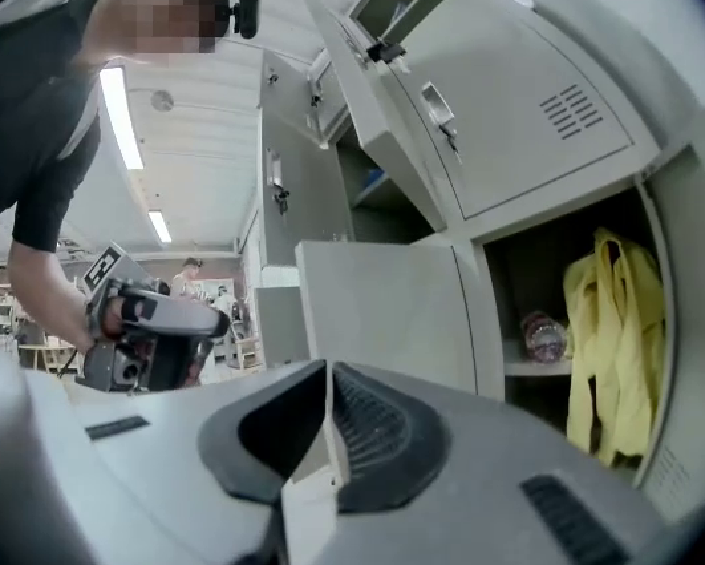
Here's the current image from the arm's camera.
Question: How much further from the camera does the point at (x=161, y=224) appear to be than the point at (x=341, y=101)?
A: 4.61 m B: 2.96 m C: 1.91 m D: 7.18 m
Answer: C

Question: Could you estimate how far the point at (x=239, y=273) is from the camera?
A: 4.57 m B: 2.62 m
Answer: A

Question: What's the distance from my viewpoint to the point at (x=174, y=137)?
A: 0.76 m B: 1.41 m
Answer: B

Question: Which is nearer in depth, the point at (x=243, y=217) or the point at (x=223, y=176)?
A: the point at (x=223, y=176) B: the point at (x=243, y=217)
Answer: A

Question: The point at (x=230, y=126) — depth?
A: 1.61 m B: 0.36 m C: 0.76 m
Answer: A

